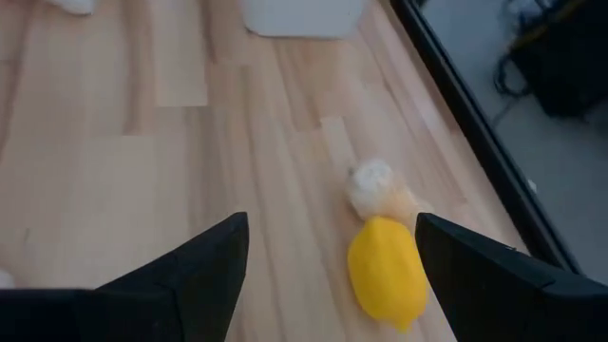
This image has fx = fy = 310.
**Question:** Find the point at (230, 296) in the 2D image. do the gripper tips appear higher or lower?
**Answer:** Higher.

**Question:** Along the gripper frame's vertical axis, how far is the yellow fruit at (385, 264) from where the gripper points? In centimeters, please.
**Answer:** Down by 6.0 centimeters.

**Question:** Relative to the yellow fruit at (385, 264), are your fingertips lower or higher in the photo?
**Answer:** Higher.

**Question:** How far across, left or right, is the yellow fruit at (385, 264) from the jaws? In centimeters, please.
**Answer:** Right by 3.6 centimeters.

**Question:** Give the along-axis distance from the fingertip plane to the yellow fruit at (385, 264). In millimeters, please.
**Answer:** Roughly 58 millimeters.

